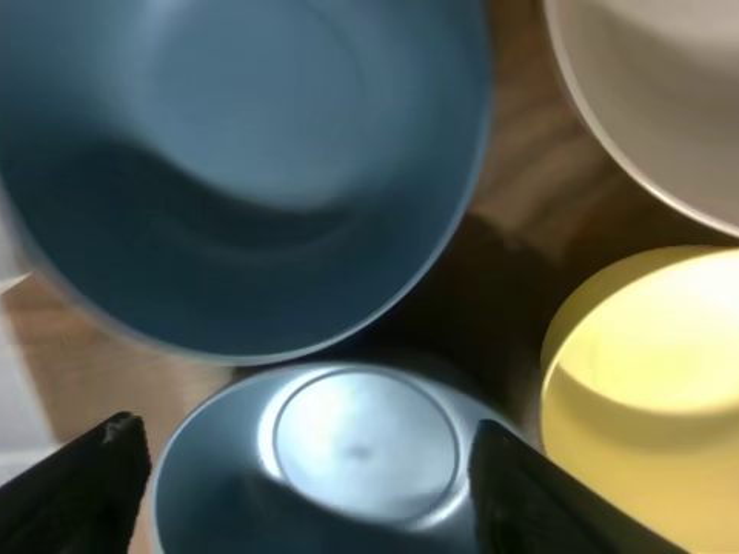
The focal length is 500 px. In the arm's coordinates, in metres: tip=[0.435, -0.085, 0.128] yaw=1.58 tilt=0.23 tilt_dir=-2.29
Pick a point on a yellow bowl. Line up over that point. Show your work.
Yellow bowl: pixel (670, 413)
Spot straight below the gripper: (343, 310)
Gap right in the picture ~ 0.139 m
Gap up in the picture ~ -0.056 m
Picture right, in the arm's axes = (cos(yaw), sin(yaw)) = (cos(1.58), sin(1.58)) = (-0.009, 1.000)
Picture up, in the arm's axes = (-sin(yaw), cos(yaw)) = (-1.000, -0.009)
Move = gap right * picture right + gap up * picture up = 0.139 * (-0.009, 1.000) + (-0.056) * (-1.000, -0.009) = (0.055, 0.140) m
New position = tip + move = (0.435, -0.085) + (0.055, 0.140) = (0.490, 0.055) m
Distance to move = sqrt(0.055**2 + 0.140**2) = 0.150 m
Lined up already (within 0.02 m)? 0.150 >= 0.02, so no
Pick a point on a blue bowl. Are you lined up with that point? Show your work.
Blue bowl: pixel (233, 140)
Spot straight below the gripper: (343, 310)
Gap right in the picture ~ -0.055 m
Gap up in the picture ~ 0.057 m
Picture right, in the arm's axes = (cos(yaw), sin(yaw)) = (cos(1.58), sin(1.58)) = (-0.009, 1.000)
Picture up, in the arm's axes = (-sin(yaw), cos(yaw)) = (-1.000, -0.009)
Move = gap right * picture right + gap up * picture up = -0.055 * (-0.009, 1.000) + 0.057 * (-1.000, -0.009) = (-0.057, -0.056) m
New position = tip + move = (0.435, -0.085) + (-0.057, -0.056) = (0.378, -0.141) m
Distance to move = sqrt((-0.057)**2 + (-0.056)**2) = 0.080 m
Lined up (within 0.02 m)? 0.080 >= 0.02, so no
